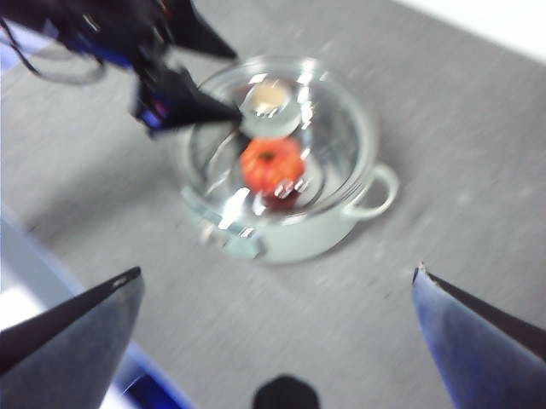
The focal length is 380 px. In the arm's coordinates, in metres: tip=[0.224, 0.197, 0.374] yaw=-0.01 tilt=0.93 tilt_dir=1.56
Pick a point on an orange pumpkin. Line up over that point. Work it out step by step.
Orange pumpkin: pixel (271, 162)
Going straight down, the gripper lands at: (276, 392)
Offset right in the picture ≈ -0.008 m
Offset up in the picture ≈ 0.243 m
Picture right, in the arm's axes = (cos(yaw), sin(yaw)) = (cos(-0.01), sin(-0.01)) = (1.000, -0.010)
Picture up, in the arm's axes = (-sin(yaw), cos(yaw)) = (0.010, 1.000)
Move = offset right × picture right + offset up × picture up = -0.008 × (1.000, -0.010) + 0.243 × (0.010, 1.000) = (-0.006, 0.243) m
Goal = tip + move = (0.224, 0.197) + (-0.006, 0.243) = (0.218, 0.440) m
Length of the move = √((-0.006)² + 0.243²) = 0.243 m
Already lined up (within 0.02 m)? 0.243 ≥ 0.02, so no
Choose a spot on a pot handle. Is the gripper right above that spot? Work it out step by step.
Pot handle: pixel (381, 174)
Going straight down, the gripper lands at: (276, 392)
Offset right in the picture ≈ 0.117 m
Offset up in the picture ≈ 0.212 m
Picture right, in the arm's axes = (cos(yaw), sin(yaw)) = (cos(-0.01), sin(-0.01)) = (1.000, -0.010)
Picture up, in the arm's axes = (-sin(yaw), cos(yaw)) = (0.010, 1.000)
Move = offset right × picture right + offset up × picture up = 0.117 × (1.000, -0.010) + 0.212 × (0.010, 1.000) = (0.119, 0.211) m
Goal = tip + move = (0.224, 0.197) + (0.119, 0.211) = (0.343, 0.408) m
Length of the move = √(0.119² + 0.211²) = 0.242 m
Lined up (within 0.02 m)? 0.242 ≥ 0.02, so no
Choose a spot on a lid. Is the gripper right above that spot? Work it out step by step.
Lid: pixel (283, 94)
Going straight down, the gripper lands at: (276, 392)
Offset right in the picture ≈ 0.005 m
Offset up in the picture ≈ 0.266 m
Picture right, in the arm's axes = (cos(yaw), sin(yaw)) = (cos(-0.01), sin(-0.01)) = (1.000, -0.010)
Picture up, in the arm's axes = (-sin(yaw), cos(yaw)) = (0.010, 1.000)
Move = offset right × picture right + offset up × picture up = 0.005 × (1.000, -0.010) + 0.266 × (0.010, 1.000) = (0.008, 0.266) m
Goal = tip + move = (0.224, 0.197) + (0.008, 0.266) = (0.232, 0.463) m
Length of the move = √(0.008² + 0.266²) = 0.266 m
Lined up (within 0.02 m)? 0.266 ≥ 0.02, so no
